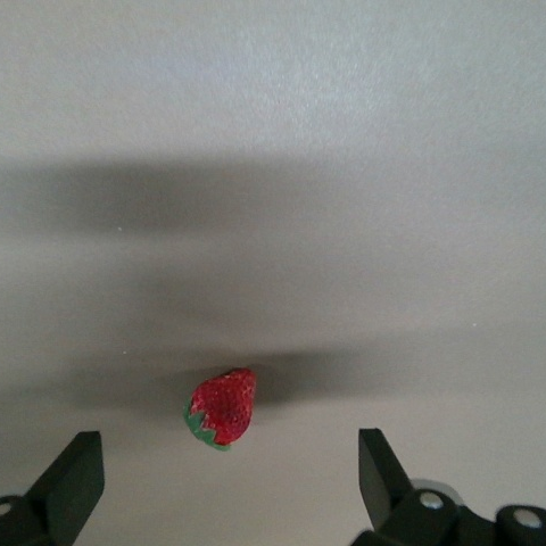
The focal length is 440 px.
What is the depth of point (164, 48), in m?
0.174
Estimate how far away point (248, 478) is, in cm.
23.9
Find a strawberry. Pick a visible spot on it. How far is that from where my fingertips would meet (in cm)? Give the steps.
Where the fingertips would meet: pixel (232, 435), depth ≈ 16.4 cm
Strawberry: pixel (218, 410), depth ≈ 20.2 cm
Forward = object depth - fingertip depth = 20.2 - 16.4 = 3.8 cm
Right of the fingertips ≈ -0.9 cm
Down from the fingertips ≈ 0.2 cm
Straight-line distance = √(forward² + right² + down²) = √(3.8² + (-0.9)² + 0.2²) = 3.9 cm
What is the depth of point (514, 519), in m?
0.094
